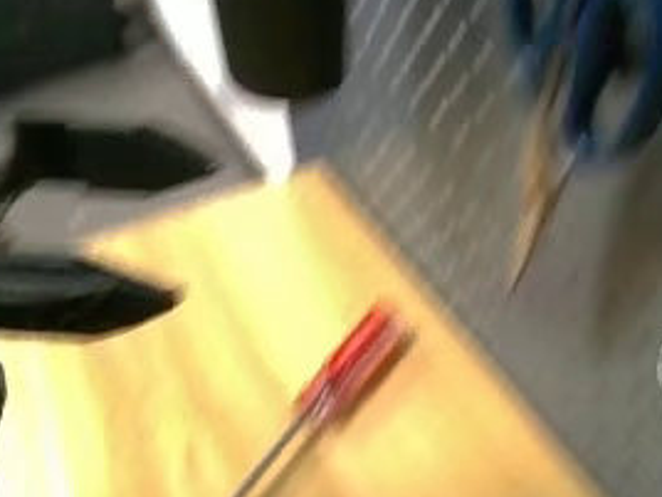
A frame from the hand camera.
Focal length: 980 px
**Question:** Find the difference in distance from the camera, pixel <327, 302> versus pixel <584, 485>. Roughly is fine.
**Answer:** 132 mm

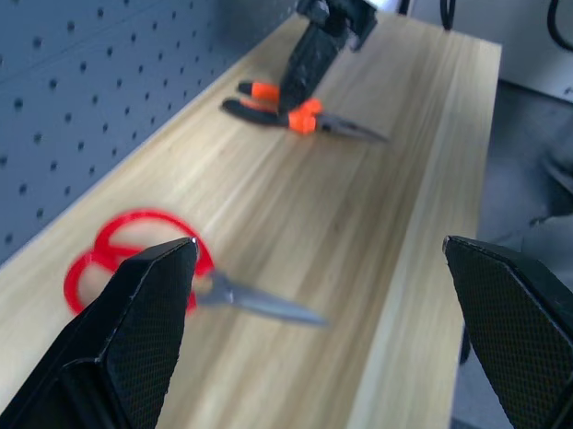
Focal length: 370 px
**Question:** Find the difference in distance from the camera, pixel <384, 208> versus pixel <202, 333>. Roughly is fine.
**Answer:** 78 mm

